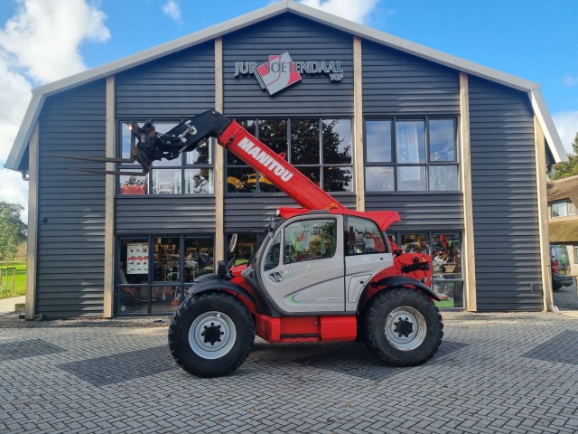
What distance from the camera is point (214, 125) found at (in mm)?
6832

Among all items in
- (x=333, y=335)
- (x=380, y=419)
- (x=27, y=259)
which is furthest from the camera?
(x=27, y=259)

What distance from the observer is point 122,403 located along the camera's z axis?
470 centimetres

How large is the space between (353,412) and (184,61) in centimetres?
958

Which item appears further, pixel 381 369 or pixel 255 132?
pixel 255 132

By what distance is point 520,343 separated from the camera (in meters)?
7.48

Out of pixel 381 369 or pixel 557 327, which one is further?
pixel 557 327

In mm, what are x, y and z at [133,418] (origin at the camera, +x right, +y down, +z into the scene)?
(-1601, 2065, 4277)

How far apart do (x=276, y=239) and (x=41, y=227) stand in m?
7.47

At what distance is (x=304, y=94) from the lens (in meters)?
11.0

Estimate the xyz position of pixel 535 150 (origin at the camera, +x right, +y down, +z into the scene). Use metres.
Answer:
(6.47, -1.74, 10.94)

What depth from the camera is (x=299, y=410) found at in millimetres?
4449

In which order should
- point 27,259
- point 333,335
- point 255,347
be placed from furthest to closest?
1. point 27,259
2. point 255,347
3. point 333,335

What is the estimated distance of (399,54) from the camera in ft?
36.5

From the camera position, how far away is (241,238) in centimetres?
1068

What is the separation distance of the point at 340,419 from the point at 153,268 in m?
7.62

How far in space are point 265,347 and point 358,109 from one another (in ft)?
21.7

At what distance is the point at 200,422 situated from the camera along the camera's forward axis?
4.15 metres

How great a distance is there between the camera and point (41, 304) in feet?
33.9

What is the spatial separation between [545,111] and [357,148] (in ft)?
15.9

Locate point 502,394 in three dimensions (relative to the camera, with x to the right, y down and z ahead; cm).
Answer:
(249, 207, 486)

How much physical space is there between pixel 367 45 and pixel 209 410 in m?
9.87
